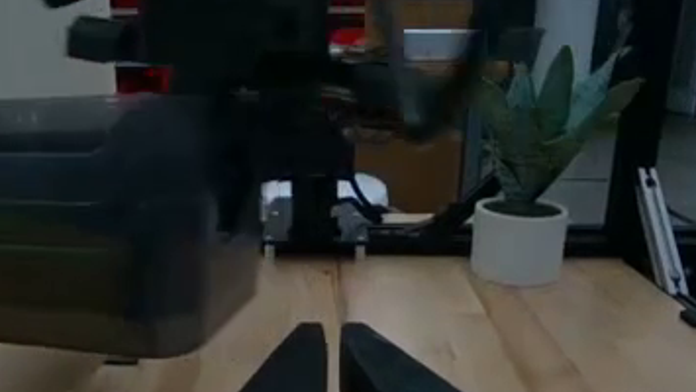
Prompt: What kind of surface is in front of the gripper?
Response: It is a light wooden tabletop with visible grain.

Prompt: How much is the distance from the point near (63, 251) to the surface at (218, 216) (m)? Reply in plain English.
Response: Around 0.081 m, point to point.

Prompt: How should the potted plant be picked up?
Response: Grip the pot, not the leaves.

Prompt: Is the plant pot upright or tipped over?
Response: The pot is standing upright.

